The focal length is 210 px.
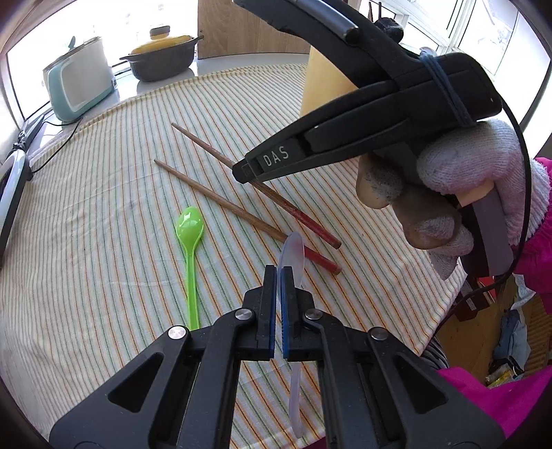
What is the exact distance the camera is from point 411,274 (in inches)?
7.07

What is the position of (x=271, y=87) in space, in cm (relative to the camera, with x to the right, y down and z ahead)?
(-0.9, -23.7, 33.4)

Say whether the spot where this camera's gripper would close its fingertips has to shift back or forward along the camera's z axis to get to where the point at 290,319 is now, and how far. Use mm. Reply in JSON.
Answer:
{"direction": "back", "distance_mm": 51}

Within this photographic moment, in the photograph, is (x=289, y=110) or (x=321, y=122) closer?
(x=321, y=122)

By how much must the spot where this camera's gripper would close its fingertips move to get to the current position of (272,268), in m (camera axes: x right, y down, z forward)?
(-0.002, -0.007, -0.013)

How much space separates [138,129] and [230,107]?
0.460 ft

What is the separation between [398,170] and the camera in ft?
0.33

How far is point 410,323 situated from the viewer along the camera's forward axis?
0.500 feet

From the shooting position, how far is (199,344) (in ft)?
0.22

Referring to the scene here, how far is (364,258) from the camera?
0.601 ft

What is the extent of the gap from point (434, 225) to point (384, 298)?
111 millimetres

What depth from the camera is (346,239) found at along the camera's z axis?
7.50 inches

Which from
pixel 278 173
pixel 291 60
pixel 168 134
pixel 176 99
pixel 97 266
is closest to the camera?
pixel 278 173

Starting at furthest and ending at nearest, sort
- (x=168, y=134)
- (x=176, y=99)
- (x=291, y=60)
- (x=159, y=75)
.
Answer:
1. (x=291, y=60)
2. (x=159, y=75)
3. (x=176, y=99)
4. (x=168, y=134)

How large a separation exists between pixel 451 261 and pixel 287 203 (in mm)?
134

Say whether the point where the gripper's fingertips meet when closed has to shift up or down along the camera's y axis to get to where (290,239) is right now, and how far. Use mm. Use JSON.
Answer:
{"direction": "up", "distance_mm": 20}

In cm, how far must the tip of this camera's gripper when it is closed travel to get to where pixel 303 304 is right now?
4.2

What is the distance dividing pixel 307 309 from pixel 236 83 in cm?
38.3

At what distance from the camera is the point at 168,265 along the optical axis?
6.08 inches

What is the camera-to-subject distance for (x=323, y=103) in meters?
0.20

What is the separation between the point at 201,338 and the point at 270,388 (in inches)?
3.58

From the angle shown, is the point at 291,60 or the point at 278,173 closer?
the point at 278,173

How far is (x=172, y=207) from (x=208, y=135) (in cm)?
11.1

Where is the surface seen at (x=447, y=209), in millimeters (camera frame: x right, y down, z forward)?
(81, -5, 77)

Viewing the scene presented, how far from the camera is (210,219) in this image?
0.597 feet

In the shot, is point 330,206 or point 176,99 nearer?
point 330,206

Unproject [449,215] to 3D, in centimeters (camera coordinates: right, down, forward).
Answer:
(8.1, -0.2, 7.5)
